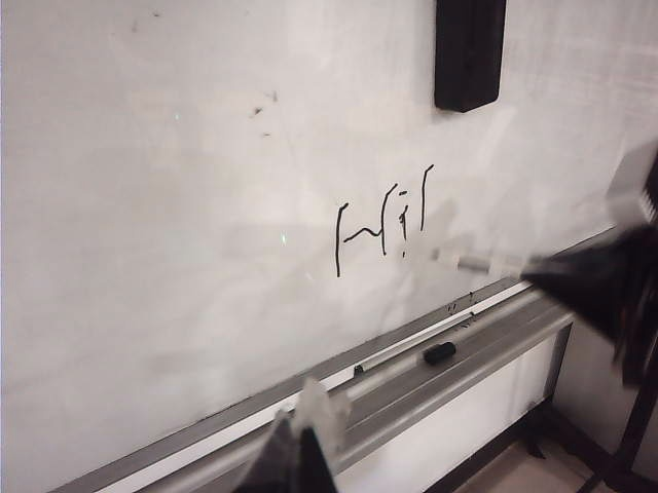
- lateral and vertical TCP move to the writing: Right by 49 mm and up by 11 mm.
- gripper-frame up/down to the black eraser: Up by 147 mm.
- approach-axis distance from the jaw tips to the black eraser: 224 mm.
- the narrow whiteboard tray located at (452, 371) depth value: 469 mm.
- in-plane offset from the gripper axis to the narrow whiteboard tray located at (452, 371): Right by 127 mm and down by 148 mm.
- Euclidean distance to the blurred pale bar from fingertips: 255 mm.
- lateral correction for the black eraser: Right.
